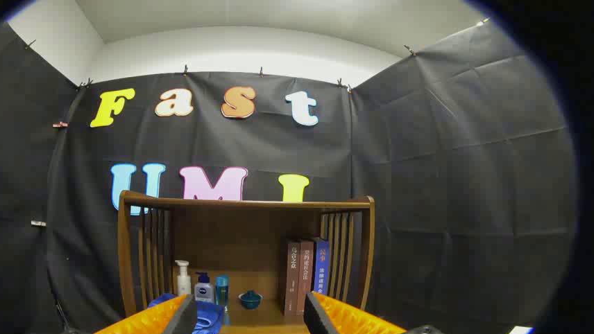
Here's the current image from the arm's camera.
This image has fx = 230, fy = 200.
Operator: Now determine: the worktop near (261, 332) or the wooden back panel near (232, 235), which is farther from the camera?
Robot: the wooden back panel
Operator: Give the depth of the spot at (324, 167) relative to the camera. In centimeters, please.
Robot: 125.4 cm
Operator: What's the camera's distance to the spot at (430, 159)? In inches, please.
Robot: 35.7 in
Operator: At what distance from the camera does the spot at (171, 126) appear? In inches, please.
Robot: 43.5 in
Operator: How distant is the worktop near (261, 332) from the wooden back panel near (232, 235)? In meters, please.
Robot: 0.379 m
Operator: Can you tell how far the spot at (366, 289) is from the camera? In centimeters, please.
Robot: 40.8 cm
